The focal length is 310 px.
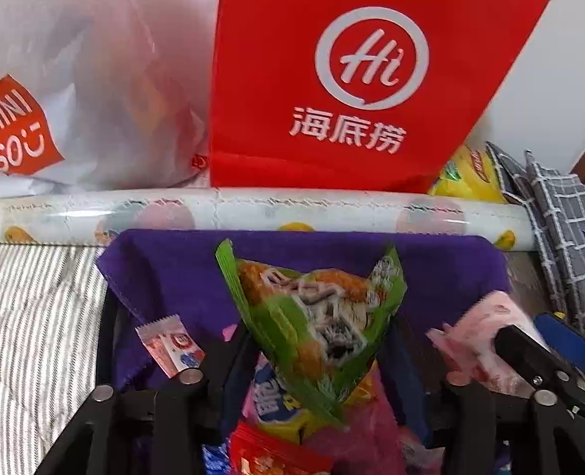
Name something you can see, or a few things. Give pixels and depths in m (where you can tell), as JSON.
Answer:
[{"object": "striped bed", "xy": [9, 325]}, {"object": "green triangular packet", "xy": [319, 325], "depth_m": 0.100}]

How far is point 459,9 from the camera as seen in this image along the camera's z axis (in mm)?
146

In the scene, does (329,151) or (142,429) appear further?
(329,151)

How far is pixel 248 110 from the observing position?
8.69 inches

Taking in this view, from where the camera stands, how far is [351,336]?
0.098 metres

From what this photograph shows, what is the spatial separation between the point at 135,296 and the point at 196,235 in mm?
62

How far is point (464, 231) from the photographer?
0.881 ft

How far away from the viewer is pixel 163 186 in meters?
0.258

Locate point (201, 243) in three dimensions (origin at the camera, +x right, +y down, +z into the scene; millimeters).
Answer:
(-66, 4, 216)

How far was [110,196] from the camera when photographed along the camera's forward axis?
206 millimetres

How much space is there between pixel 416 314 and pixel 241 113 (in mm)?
218

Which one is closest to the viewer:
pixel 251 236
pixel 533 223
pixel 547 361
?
pixel 547 361

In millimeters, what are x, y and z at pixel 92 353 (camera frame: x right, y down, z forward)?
(-148, 82, 177)

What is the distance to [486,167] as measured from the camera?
358 mm

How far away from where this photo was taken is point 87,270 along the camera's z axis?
0.215m

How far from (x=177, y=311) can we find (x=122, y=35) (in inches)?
8.04

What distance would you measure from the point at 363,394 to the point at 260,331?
82mm

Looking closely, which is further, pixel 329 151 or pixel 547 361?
pixel 329 151
